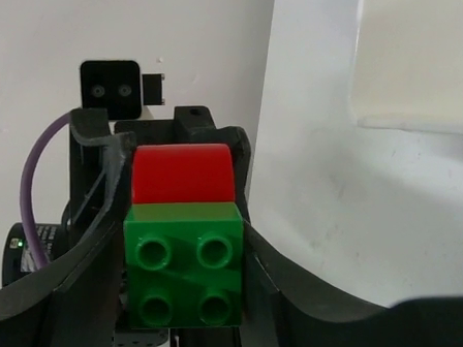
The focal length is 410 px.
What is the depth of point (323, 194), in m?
0.44
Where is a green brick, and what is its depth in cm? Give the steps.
Location: (183, 248)
Endpoints: (182, 203), (185, 326)
Size in pixels = sqrt((185 - 182)^2 + (326 - 203)^2) = 123 px
Actual size ≈ 3.5 cm
Depth = focal length * actual size / size in pixels = 410 * 3.5 / 123 = 11.7 cm
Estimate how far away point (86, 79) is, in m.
0.27
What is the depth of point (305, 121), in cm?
49.2
